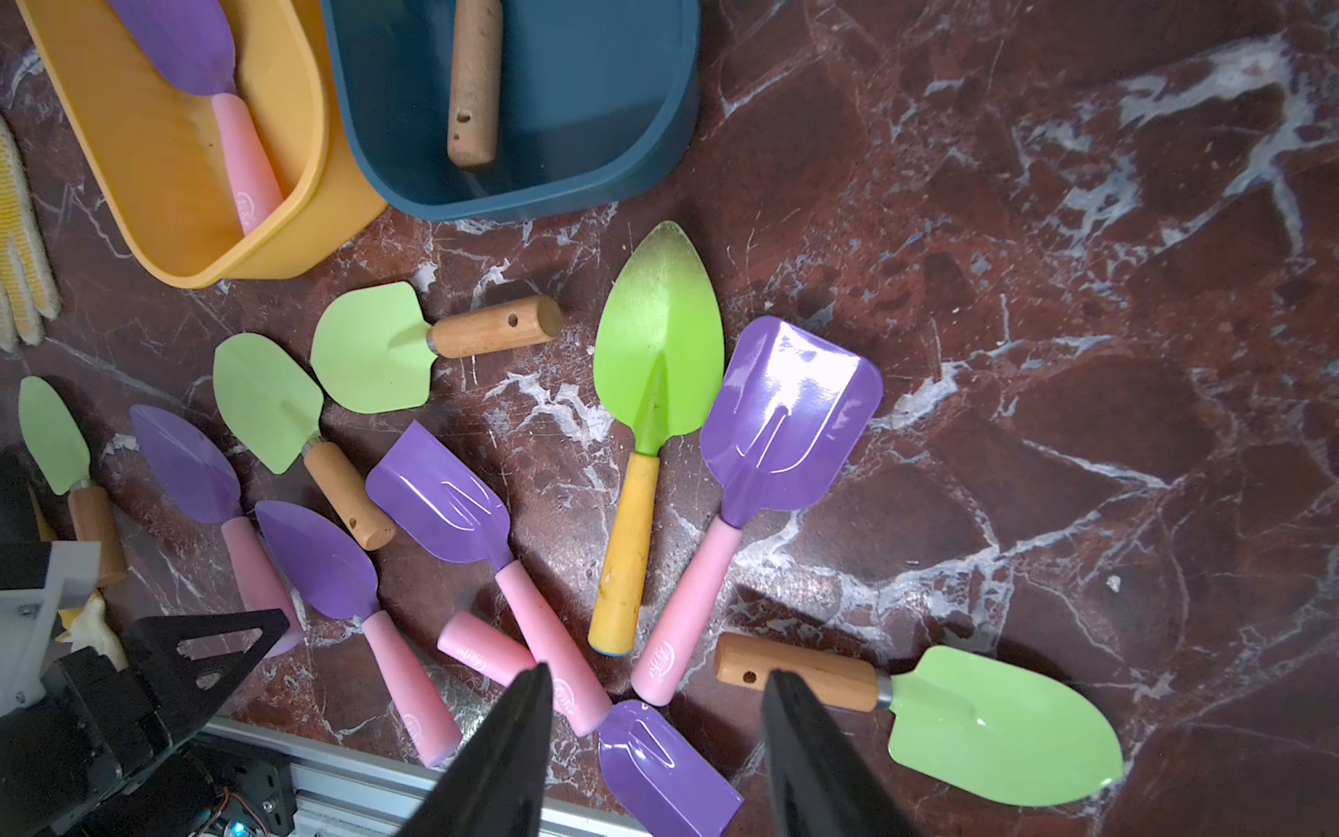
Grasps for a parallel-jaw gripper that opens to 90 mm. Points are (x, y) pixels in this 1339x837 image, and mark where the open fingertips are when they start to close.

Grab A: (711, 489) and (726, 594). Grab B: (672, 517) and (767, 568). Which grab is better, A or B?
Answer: B

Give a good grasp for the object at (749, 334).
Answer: [[699, 499], [767, 536]]

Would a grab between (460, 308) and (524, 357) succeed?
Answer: No

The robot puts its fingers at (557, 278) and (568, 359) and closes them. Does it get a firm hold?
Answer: Yes

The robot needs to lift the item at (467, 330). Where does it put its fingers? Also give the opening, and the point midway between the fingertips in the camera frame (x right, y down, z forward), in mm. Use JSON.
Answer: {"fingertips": [[494, 289], [508, 370]], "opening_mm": 44, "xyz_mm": [-89, -50, 274]}

